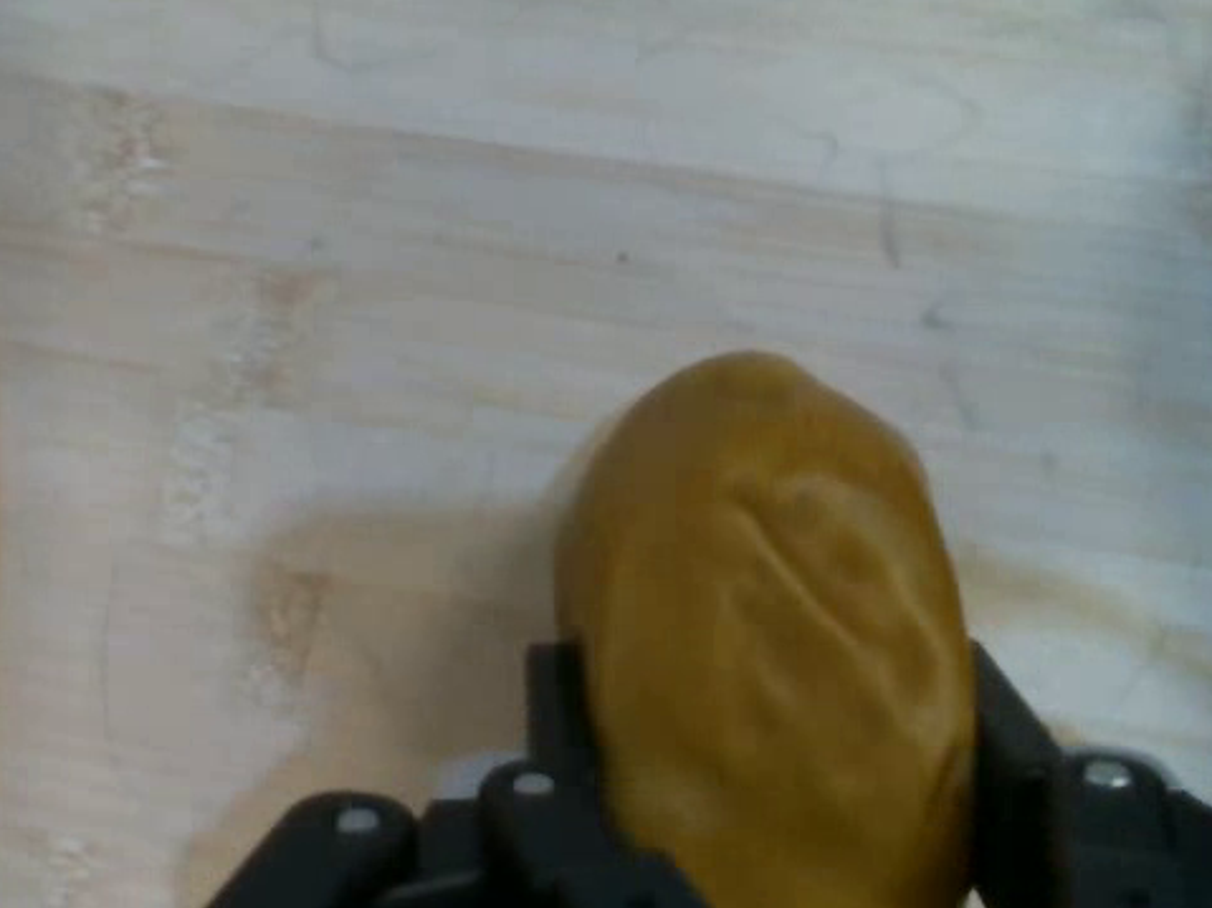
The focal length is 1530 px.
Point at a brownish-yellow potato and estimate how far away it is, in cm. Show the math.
Pixel: (775, 643)
Edge pixels: (598, 730), (963, 616)
Apparent size = sqrt((963 - 598)^2 + (730 - 616)^2) = 382 px
Physical size ≈ 4.0 cm
Distance = focal length * physical size / apparent size = 1530 * 4.0 / 382 = 16.0 cm
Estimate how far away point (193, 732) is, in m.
0.232
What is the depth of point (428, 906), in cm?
13.1
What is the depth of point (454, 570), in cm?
23.1
